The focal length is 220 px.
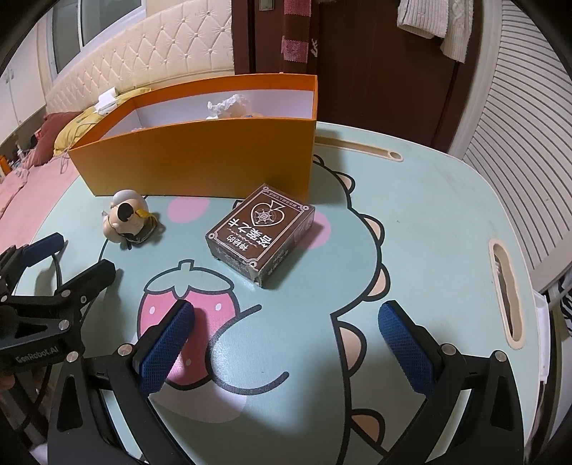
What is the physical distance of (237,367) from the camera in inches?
3.77

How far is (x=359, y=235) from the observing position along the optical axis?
145 mm

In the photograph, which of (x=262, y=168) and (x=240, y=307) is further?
(x=262, y=168)

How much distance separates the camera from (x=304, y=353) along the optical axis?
0.330 ft

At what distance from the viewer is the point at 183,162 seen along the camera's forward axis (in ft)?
0.45

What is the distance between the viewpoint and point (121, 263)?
13.0 cm

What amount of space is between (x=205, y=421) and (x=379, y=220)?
0.560 feet

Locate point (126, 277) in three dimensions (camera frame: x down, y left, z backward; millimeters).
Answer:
(26, 111, -124)

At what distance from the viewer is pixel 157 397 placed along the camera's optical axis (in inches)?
3.16

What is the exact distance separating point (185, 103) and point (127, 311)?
23.2cm

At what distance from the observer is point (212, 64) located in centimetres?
57.9

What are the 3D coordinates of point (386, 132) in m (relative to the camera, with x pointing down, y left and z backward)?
(-0.384, -0.361, -0.655)

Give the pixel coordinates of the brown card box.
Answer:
[260, 234]

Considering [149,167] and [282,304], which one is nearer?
[282,304]

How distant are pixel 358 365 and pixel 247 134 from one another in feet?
0.46

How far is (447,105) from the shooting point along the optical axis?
0.47 metres

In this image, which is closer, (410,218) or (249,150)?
(249,150)

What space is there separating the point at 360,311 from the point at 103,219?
190mm
